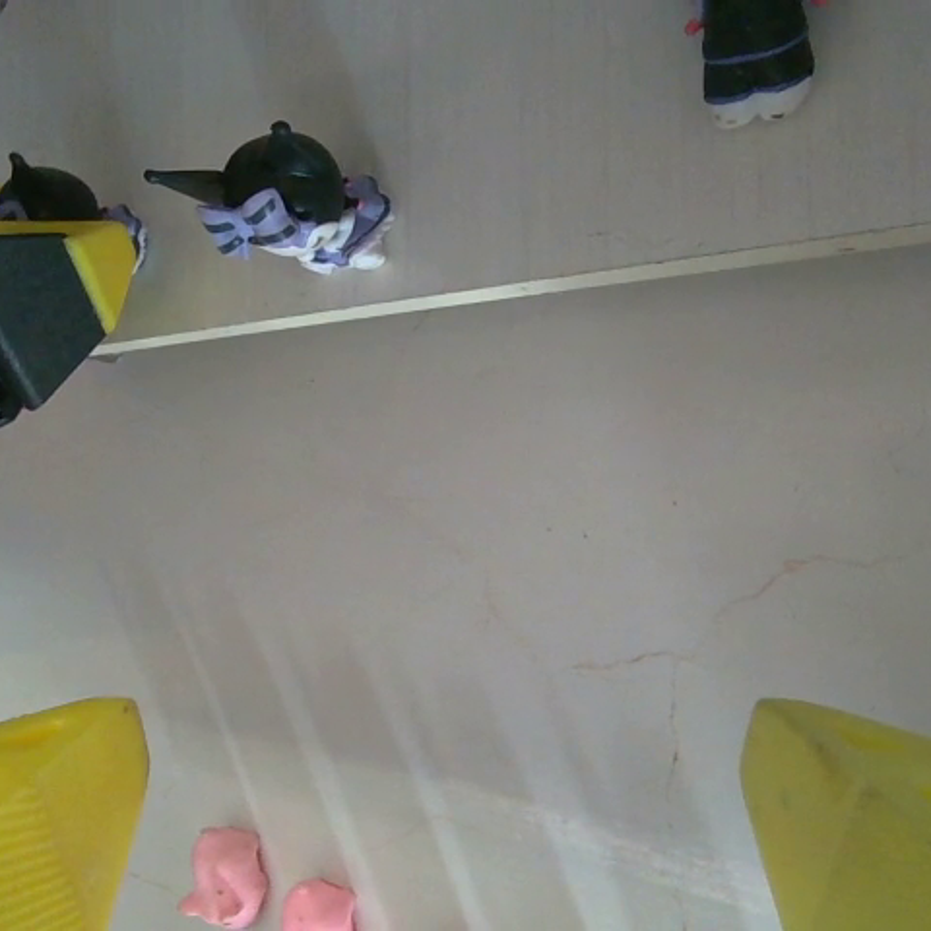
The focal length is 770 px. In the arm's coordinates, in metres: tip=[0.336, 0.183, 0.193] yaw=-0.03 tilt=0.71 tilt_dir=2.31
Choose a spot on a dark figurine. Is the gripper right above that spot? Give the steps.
Dark figurine: pixel (280, 198)
Spot straight below the gripper: (726, 583)
Error right in the picture ~ -0.088 m
Error up in the picture ~ 0.105 m
Picture right, in the arm's axes = (cos(yaw), sin(yaw)) = (cos(-0.03), sin(-0.03)) = (1.000, -0.030)
Picture up, in the arm's axes = (-sin(yaw), cos(yaw)) = (0.030, 1.000)
Move = error right * picture right + error up * picture up = -0.088 * (1.000, -0.030) + 0.105 * (0.030, 1.000) = (-0.085, 0.108) m
Target = tip + move = (0.336, 0.183) + (-0.085, 0.108) = (0.251, 0.291) m
Length of the move = sqrt((-0.085)**2 + 0.108**2) = 0.137 m
Lined up (within 0.02 m)? 0.137 >= 0.02, so no
